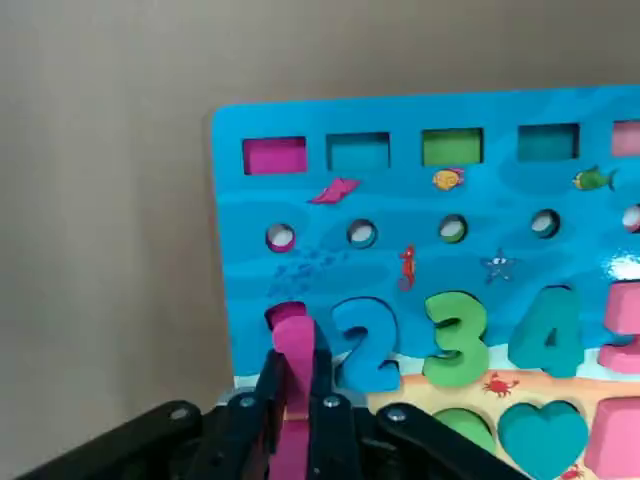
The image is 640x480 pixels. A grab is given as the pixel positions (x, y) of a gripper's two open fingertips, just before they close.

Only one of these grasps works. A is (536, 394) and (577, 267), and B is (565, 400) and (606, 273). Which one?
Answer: A

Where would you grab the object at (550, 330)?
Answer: [[550, 397], [552, 264]]

